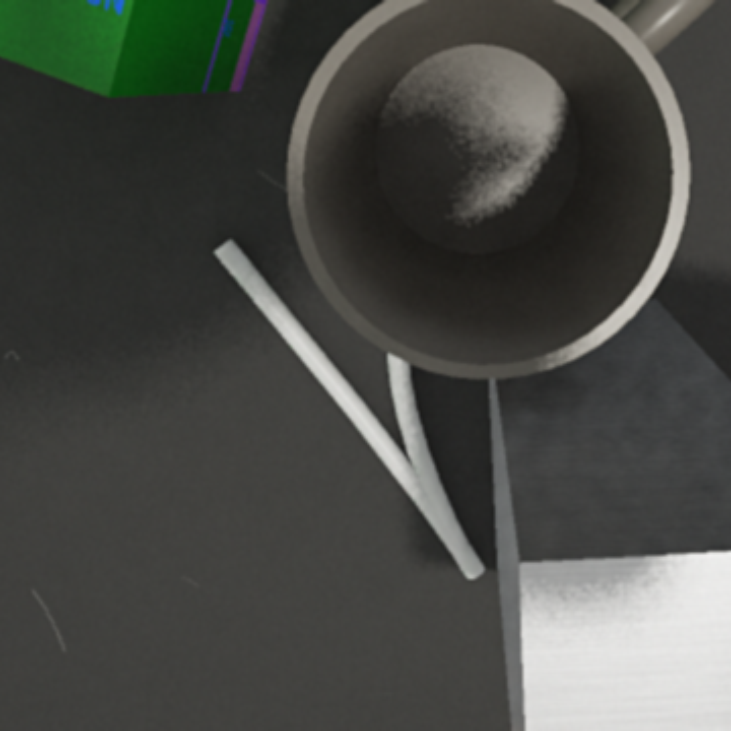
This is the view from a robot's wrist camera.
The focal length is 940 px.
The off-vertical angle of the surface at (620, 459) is 0°.
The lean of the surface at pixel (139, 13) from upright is 1°.
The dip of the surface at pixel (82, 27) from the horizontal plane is 0°.
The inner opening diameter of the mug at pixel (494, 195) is 0.07 metres.
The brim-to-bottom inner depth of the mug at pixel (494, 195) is 0.09 metres.
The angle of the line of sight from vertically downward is 18°.
